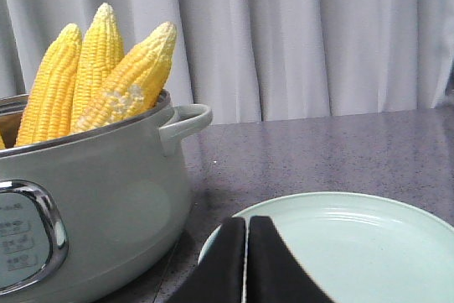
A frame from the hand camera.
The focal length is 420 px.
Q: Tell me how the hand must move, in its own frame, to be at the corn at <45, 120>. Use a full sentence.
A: The TCP reaches the corn at <45, 120> after a tool-frame translation of 7.5 inches left, 2.1 inches down and 11.2 inches forward.
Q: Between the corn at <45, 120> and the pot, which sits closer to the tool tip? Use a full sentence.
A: Of the corn at <45, 120> and the pot, the fingers are closer to the pot.
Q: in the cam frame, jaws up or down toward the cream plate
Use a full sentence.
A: In the camera picture, the jaws need to travel toward the cream plate by going down.
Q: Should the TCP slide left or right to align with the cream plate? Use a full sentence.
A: In the photo, the cream plate is found to the right of the gripper.
